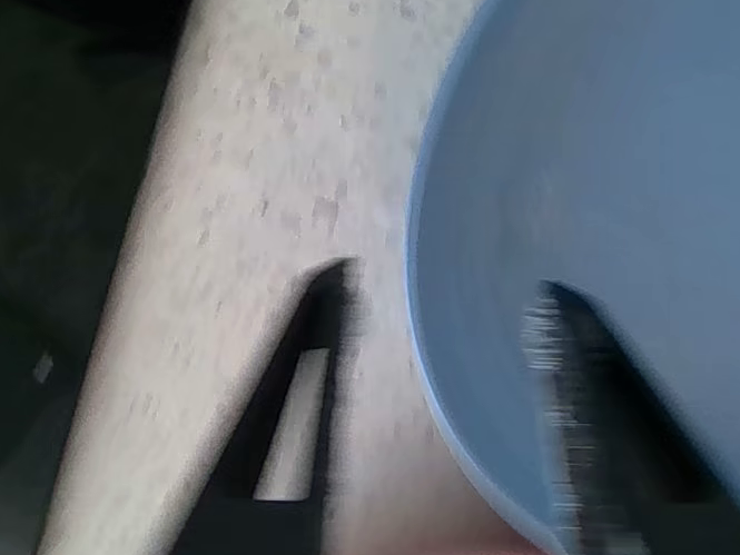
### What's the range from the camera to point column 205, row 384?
8.0 inches

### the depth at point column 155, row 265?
7.5 inches

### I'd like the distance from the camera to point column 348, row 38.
6.9 inches

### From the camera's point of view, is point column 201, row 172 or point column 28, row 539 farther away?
Point column 28, row 539

